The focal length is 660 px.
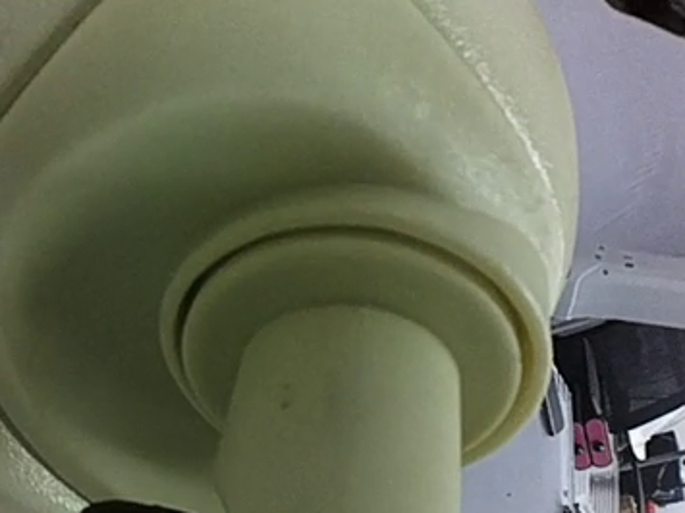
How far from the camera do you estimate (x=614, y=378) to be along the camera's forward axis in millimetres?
1899

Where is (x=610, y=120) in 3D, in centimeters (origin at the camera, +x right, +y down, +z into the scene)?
(29.5, -15.1, 67.7)

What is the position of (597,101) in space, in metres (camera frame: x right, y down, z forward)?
(0.274, -0.168, 0.663)

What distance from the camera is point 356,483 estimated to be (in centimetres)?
7.1

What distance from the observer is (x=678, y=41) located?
23.60 inches

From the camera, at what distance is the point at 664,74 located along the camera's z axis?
628 millimetres

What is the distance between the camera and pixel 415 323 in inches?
3.42

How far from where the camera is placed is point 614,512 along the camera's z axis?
74.13 inches

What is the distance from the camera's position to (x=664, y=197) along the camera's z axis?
29.37 inches

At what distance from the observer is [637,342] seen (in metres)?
1.890

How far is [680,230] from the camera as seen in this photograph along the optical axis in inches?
30.92

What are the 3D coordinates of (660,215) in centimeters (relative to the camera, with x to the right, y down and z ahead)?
(40.2, -5.6, 76.9)

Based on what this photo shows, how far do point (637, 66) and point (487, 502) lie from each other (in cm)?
48.4

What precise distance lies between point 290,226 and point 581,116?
0.669 meters

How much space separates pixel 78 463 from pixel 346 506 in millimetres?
67
